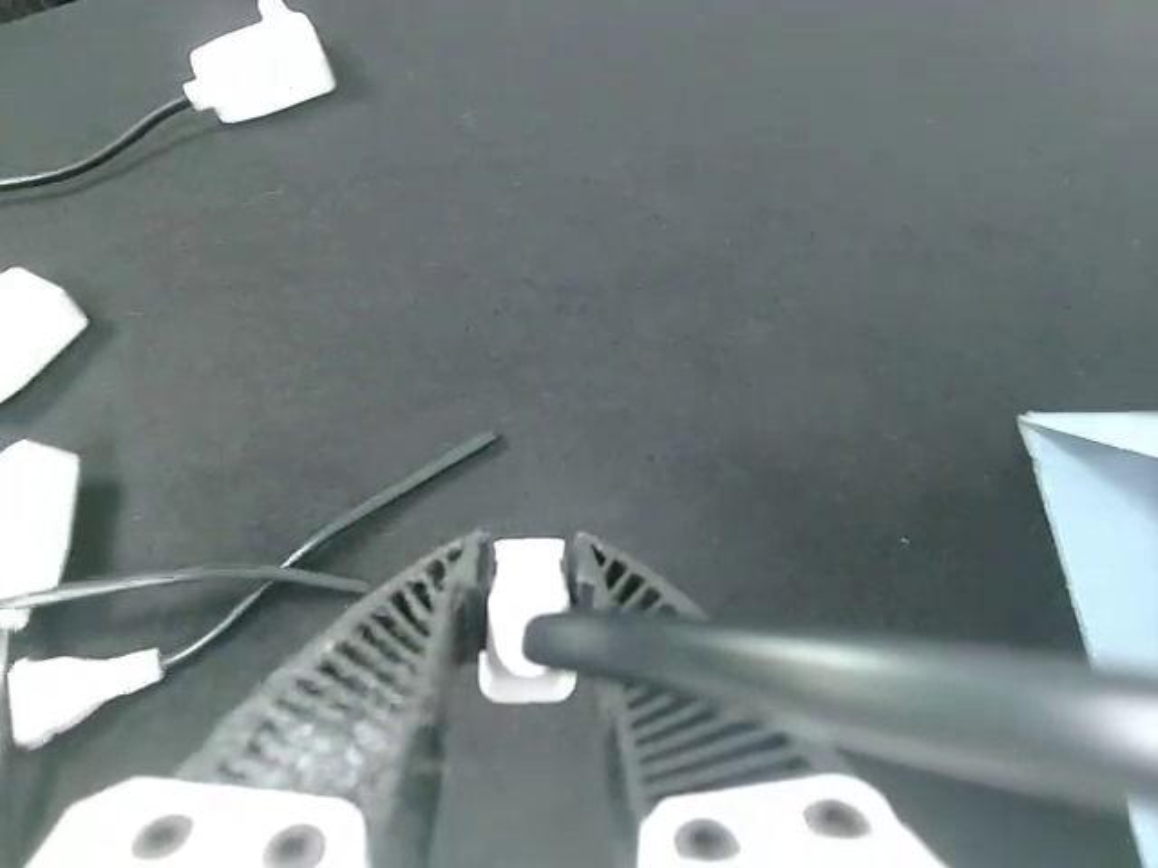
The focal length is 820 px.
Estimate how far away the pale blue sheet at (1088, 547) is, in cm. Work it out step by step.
Real size ≈ 7.4 cm
Opposite edges: (1088, 415), (1088, 651)
Apparent size = 651 - 415 = 236 px
Depth = focal length × real size / apparent size = 820 × 7.4 / 236 = 25.7 cm
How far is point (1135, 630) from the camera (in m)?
0.238
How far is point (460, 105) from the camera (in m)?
0.343
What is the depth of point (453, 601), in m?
0.111
